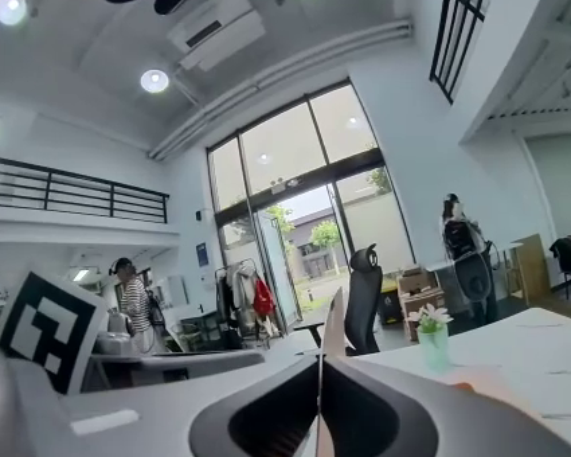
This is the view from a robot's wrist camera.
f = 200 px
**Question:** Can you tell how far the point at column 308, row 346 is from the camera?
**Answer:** approximately 8.0 ft

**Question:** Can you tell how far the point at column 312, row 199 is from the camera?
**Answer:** approximately 11.5 ft

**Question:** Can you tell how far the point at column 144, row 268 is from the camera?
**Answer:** approximately 15.9 ft

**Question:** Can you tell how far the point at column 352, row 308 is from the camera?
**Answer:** approximately 4.1 ft

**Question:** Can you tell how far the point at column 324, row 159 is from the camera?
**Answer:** approximately 10.9 ft

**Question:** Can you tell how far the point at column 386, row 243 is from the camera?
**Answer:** approximately 9.0 ft

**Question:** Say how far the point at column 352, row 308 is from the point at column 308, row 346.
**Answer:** approximately 5.3 ft

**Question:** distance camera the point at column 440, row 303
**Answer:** approximately 5.2 ft

